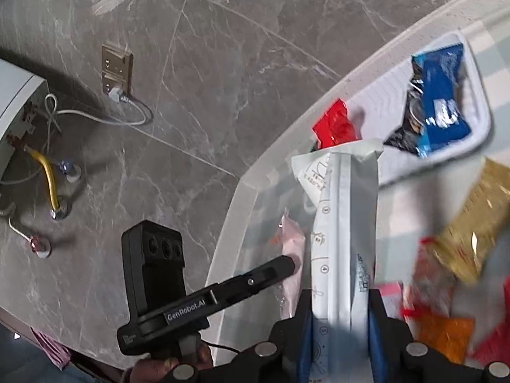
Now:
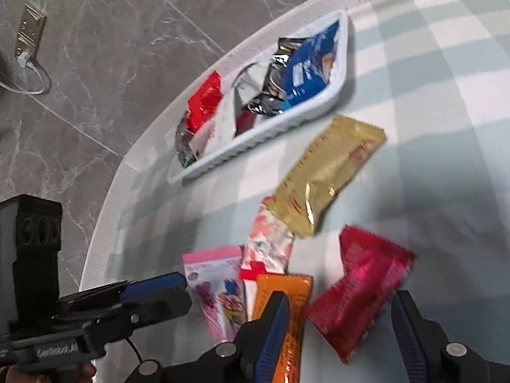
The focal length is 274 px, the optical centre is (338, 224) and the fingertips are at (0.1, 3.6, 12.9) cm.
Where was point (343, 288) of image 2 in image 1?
[506, 333]
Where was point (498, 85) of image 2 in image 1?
out of view
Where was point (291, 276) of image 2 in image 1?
[456, 319]
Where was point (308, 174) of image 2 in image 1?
[473, 223]
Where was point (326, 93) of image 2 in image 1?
[475, 136]
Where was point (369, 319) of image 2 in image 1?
out of view
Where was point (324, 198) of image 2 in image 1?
[487, 247]
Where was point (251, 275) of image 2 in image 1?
[415, 315]
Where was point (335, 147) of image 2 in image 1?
[494, 197]
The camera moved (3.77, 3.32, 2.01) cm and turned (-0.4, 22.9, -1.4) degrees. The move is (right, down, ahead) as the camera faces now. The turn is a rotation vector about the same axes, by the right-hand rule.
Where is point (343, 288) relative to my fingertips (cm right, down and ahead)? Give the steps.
Same point in image 1: (506, 333)
Lens distortion: too large to triangulate
Depth by eye ≈ 13.8 cm
Right of the camera = (x − centre x) × depth / focal length = (343 − 338) × 13.8 / 274 = 0.3 cm
Down from the camera = (y − centre y) × depth / focal length = (288 − 224) × 13.8 / 274 = 3.2 cm
From the fingertips = (right, down, depth) − fingertips = (0.3, 3.2, 13.8) − (0.1, 3.6, 12.9) = (0.2, -0.4, 0.9) cm
Would the fingertips close on that exact spot? maybe
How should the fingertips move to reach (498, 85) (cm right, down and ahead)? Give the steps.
Same point in image 1: out of view, so can't triangulate
Depth by eye ≈ 15.5 cm
Right of the camera ≈ 11.6 cm
Down from the camera ≈ -10.1 cm
From the fingertips = (right, down, depth) − fingertips = (11.6, -10.1, 15.5) − (0.1, 3.6, 12.9) = (11.5, -13.7, 2.6) cm
Would the fingertips close on that exact spot? no
